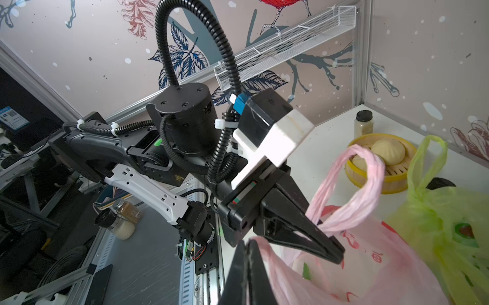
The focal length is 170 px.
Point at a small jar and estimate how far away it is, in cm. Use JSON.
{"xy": [364, 122], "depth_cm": 53.5}
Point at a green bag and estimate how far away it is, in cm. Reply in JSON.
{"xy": [433, 220], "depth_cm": 24.2}
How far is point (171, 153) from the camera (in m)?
0.197
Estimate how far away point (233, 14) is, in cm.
53.1
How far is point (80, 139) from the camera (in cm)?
30.4
